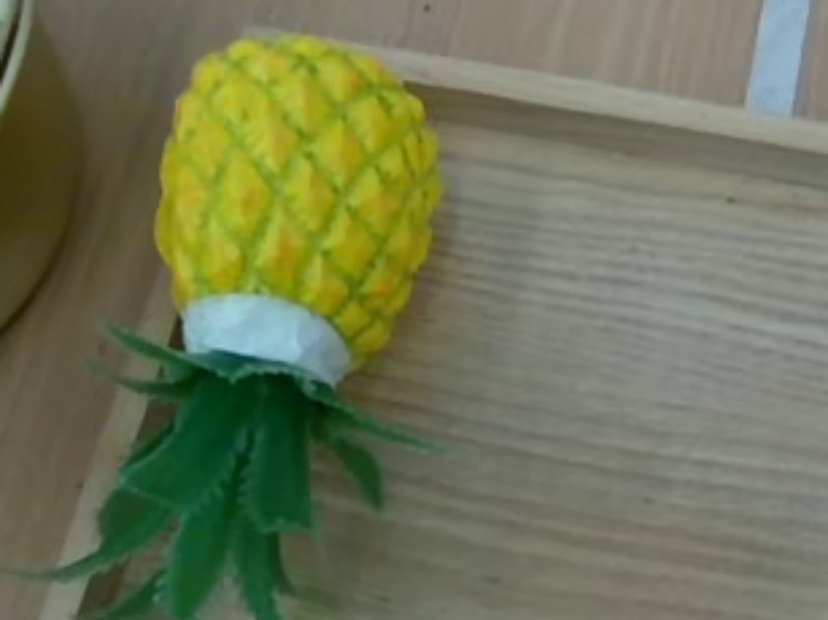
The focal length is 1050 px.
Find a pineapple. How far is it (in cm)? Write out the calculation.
Location: (300, 181)
Endpoints: (212, 591), (350, 50)
Size in pixels = sqrt((350 - 212)^2 + (591 - 50)^2) = 558 px
True size ≈ 11.0 cm
Distance from the camera = focal length * true size / size in pixels = 1050 * 11.0 / 558 = 20.7 cm
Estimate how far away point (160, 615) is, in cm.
23.4
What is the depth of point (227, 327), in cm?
19.9
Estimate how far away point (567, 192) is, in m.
0.254
